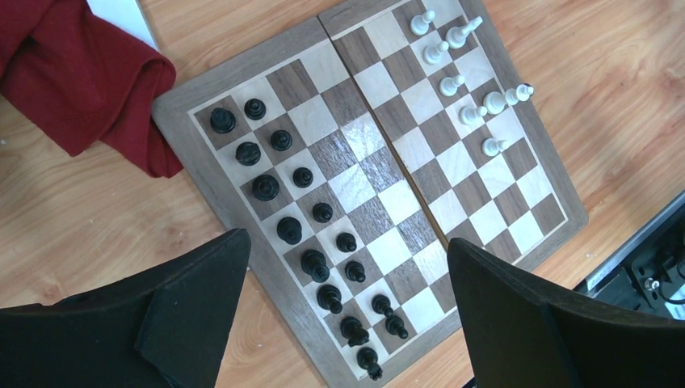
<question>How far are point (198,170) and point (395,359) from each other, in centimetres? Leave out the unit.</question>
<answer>22.1</answer>
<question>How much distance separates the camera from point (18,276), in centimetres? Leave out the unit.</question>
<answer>25.0</answer>
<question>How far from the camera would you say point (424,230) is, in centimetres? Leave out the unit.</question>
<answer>29.8</answer>
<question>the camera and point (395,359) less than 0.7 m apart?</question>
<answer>Yes.</answer>
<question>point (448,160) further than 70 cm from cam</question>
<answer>No.</answer>
